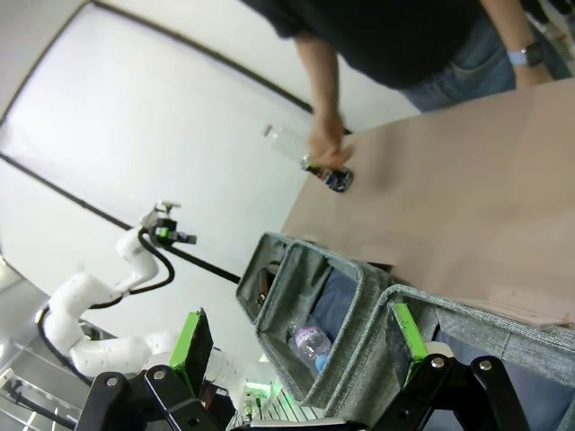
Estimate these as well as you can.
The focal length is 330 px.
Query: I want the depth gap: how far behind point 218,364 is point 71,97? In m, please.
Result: I'd say 0.41m.
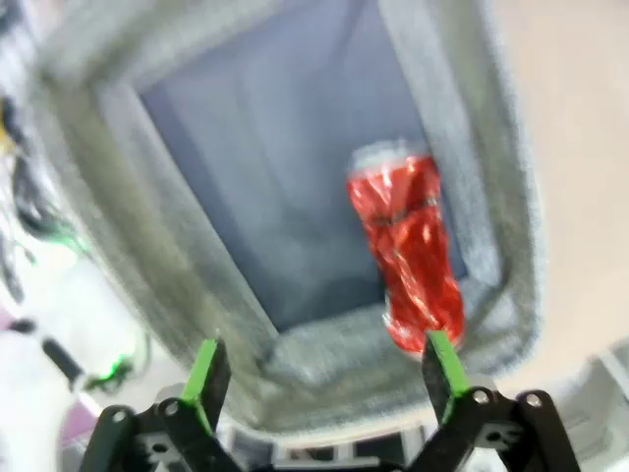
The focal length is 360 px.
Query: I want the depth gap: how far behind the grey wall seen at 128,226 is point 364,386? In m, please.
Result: I'd say 0.06m.
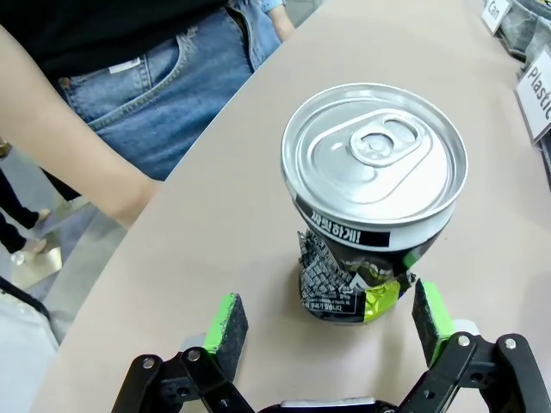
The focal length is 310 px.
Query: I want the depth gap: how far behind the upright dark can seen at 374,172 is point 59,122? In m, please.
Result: I'd say 0.17m.
